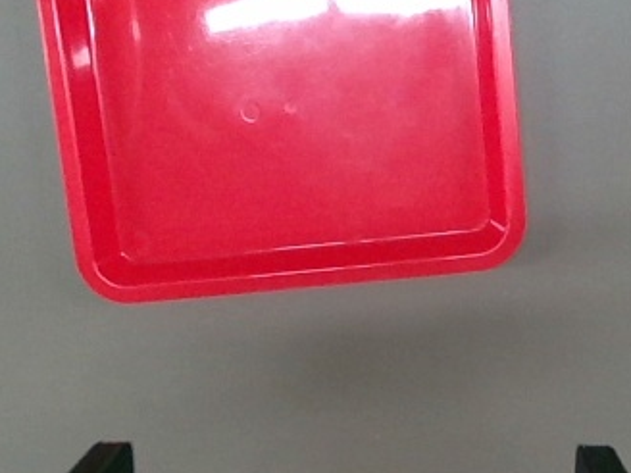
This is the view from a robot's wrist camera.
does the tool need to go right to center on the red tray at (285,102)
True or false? False.
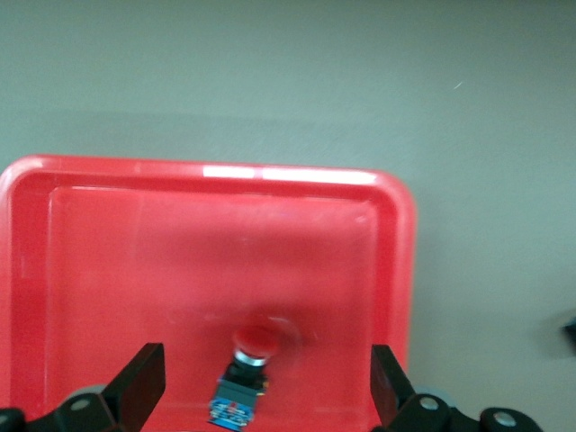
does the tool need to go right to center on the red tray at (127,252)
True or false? False.
